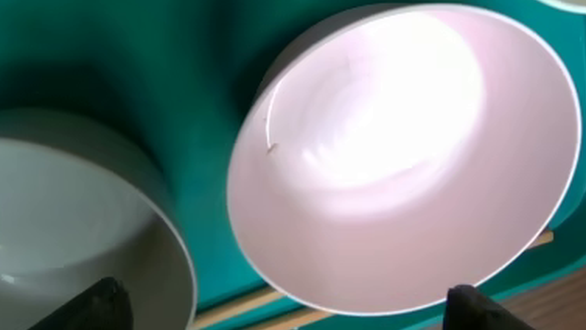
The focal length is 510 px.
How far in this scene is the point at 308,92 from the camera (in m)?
0.19

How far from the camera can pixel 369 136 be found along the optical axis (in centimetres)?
20.7

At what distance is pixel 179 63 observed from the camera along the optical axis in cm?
18.5

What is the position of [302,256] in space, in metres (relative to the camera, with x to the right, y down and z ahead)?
(0.004, 0.035, 0.203)

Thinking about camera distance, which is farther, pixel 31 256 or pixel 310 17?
pixel 31 256

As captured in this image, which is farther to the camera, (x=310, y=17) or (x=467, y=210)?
(x=467, y=210)

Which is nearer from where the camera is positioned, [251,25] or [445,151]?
[251,25]

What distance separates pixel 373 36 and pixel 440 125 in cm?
5.1

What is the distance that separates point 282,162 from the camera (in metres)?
0.20

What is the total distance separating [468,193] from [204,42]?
4.82 inches

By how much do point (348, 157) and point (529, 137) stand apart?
2.71 inches

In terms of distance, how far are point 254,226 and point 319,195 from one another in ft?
0.14

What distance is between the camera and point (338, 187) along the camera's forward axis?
21.7 cm

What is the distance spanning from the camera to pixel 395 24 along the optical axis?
0.597 ft

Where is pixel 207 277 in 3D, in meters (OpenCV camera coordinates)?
(-0.040, 0.052, 0.242)

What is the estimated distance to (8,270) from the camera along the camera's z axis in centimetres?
21.8

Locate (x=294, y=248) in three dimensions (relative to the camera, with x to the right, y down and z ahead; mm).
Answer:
(1, 32, 201)

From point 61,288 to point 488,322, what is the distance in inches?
7.82

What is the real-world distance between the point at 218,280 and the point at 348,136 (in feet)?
0.32

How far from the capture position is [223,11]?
0.18 metres

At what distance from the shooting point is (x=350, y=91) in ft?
0.64
